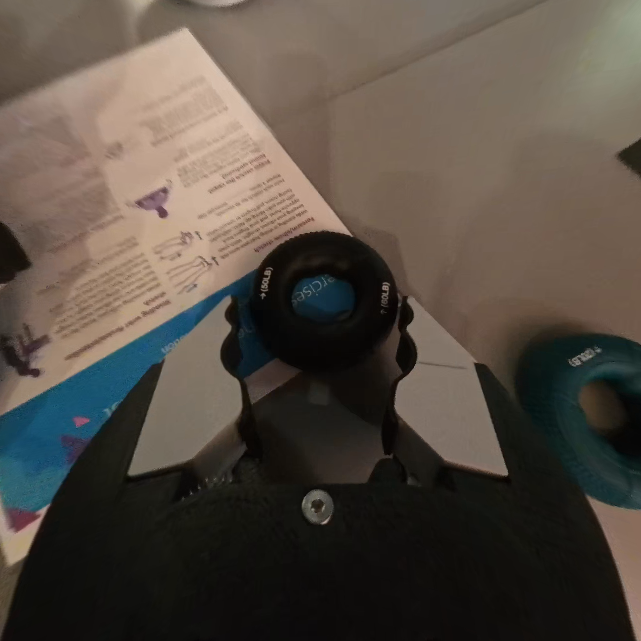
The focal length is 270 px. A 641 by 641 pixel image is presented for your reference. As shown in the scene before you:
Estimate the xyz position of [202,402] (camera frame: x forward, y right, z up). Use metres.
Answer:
(0.076, -0.033, -0.023)

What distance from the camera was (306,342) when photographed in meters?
0.125

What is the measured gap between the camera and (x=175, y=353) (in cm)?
9.3

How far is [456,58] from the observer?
206 mm

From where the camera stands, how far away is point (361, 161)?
0.590 ft

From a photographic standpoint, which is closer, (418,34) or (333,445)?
(333,445)

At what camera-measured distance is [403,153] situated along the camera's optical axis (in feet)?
0.595

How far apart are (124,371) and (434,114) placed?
25.8 centimetres

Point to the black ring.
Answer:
(322, 300)

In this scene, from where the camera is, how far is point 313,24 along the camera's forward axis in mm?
233

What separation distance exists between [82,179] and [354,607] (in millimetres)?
253

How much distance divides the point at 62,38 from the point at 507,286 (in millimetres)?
406

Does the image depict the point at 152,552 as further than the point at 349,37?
No

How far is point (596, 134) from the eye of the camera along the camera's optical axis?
7.26 inches

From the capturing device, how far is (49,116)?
19.8 centimetres

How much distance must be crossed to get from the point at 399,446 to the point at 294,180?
167 mm

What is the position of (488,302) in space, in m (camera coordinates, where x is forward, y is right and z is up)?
(0.152, 0.095, 0.010)

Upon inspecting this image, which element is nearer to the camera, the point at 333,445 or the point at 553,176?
the point at 333,445
